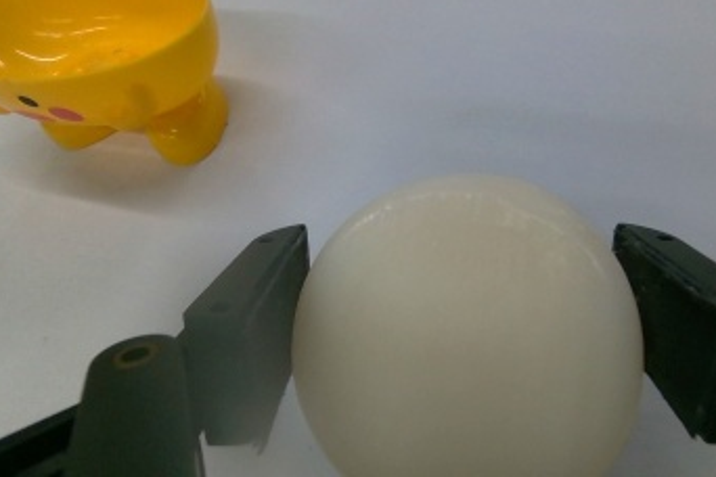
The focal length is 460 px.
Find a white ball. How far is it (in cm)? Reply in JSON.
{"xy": [467, 337], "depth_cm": 7.1}
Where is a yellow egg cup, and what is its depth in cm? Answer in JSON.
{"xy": [99, 42], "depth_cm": 19.9}
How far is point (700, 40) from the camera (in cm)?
18.9
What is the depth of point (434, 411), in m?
0.071
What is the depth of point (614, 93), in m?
0.182
